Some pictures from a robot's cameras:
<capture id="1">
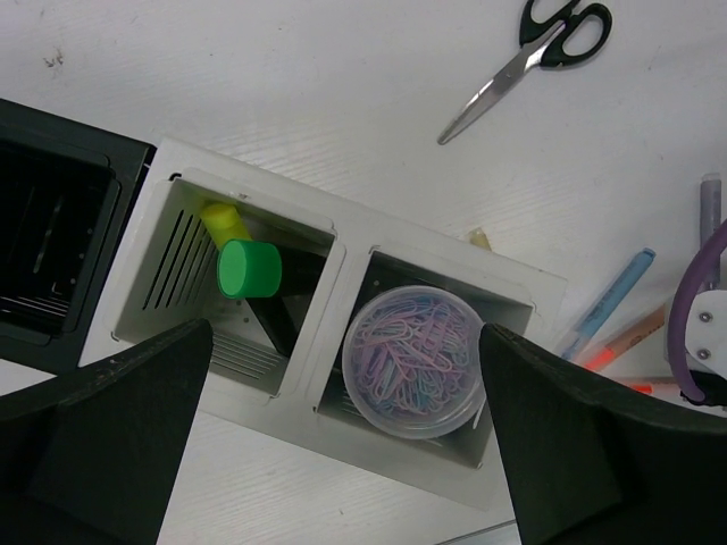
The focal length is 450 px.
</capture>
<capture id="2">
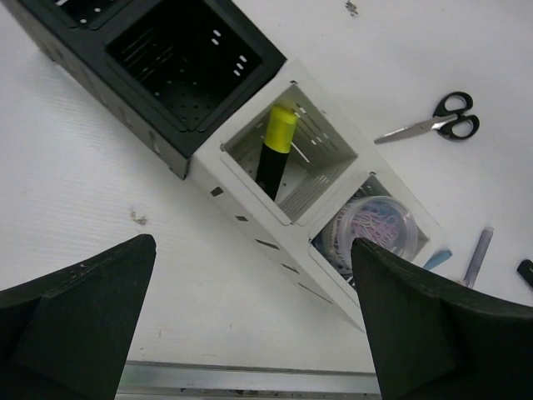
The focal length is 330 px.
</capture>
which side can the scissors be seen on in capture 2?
right
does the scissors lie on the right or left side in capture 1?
right
